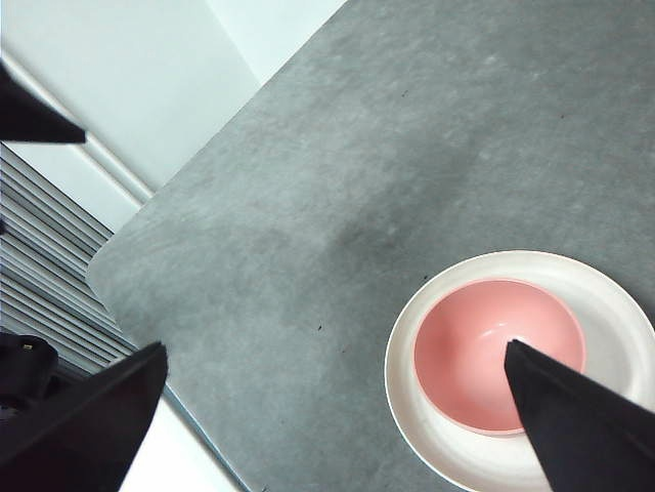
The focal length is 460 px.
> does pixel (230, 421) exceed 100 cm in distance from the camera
No.
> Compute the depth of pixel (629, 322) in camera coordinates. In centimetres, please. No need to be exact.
Approximately 35 cm.
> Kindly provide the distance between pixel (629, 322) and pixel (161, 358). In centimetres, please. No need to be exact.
Approximately 35 cm.
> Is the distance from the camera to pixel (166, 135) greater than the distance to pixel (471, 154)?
Yes.
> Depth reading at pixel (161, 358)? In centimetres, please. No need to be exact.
Approximately 12 cm.
